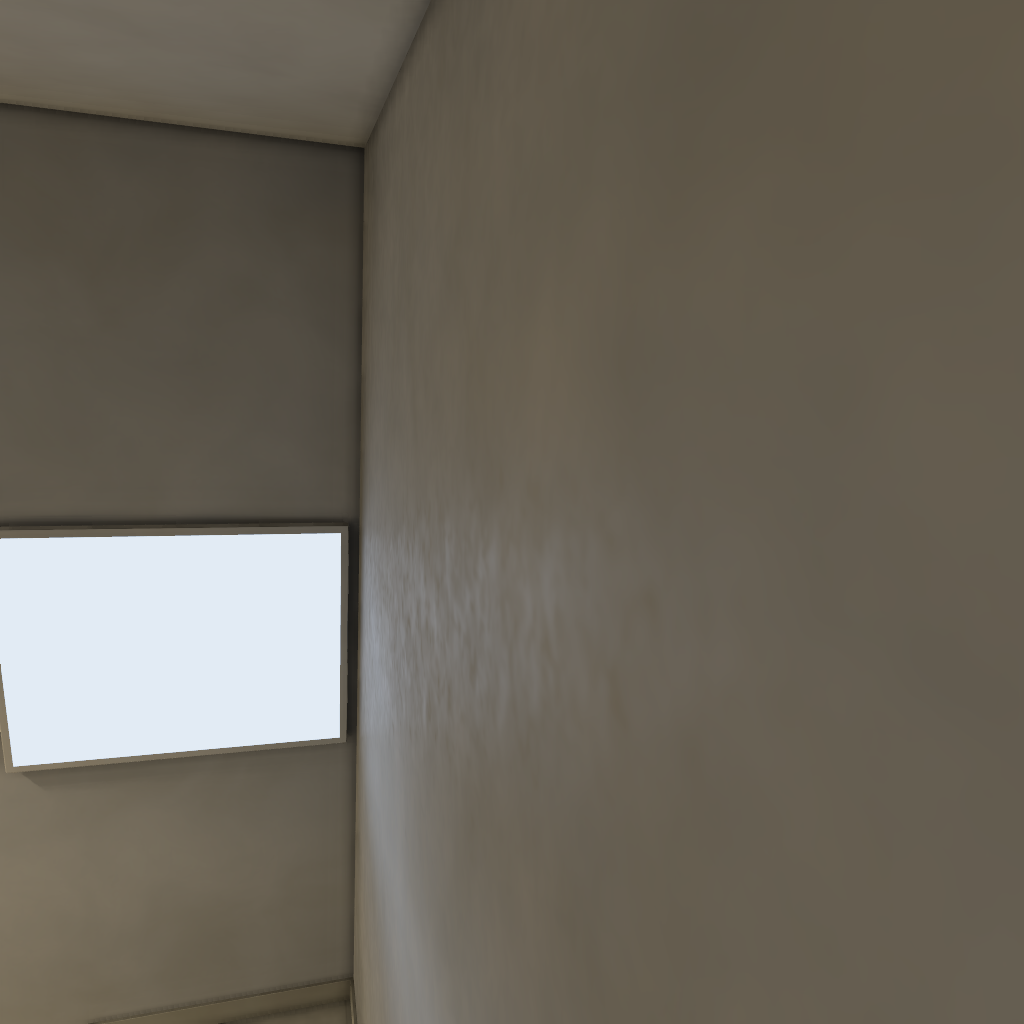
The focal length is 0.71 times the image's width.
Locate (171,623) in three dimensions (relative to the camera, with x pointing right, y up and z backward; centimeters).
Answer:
(-86.0, -28.2, -187.6)

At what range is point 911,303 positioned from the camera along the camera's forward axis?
0.19 metres

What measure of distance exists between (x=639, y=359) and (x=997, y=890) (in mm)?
241

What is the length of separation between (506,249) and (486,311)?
7.1 centimetres

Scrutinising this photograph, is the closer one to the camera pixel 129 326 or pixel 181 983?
pixel 129 326

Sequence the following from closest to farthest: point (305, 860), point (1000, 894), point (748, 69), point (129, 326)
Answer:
point (1000, 894) < point (748, 69) < point (129, 326) < point (305, 860)

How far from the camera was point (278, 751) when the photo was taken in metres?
2.09

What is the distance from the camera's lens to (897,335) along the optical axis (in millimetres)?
196

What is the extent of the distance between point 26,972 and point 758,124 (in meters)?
2.71

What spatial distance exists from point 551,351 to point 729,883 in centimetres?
30.9

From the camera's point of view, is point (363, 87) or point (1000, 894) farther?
point (363, 87)

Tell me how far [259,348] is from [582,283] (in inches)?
60.88

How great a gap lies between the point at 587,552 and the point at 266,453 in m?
1.60

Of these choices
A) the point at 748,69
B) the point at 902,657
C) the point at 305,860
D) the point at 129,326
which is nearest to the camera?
the point at 902,657

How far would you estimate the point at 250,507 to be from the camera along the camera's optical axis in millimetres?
1887

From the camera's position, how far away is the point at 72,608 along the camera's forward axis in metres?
1.80

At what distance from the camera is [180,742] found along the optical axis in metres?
1.97

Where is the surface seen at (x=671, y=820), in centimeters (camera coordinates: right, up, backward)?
(6.8, -13.2, -31.8)

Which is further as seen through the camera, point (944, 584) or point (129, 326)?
point (129, 326)

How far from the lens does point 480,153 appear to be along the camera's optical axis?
639 mm

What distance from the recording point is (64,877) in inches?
79.56

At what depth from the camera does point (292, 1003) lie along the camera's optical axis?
232.1 cm

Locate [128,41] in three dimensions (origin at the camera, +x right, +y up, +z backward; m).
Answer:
(-0.562, 0.690, -1.089)
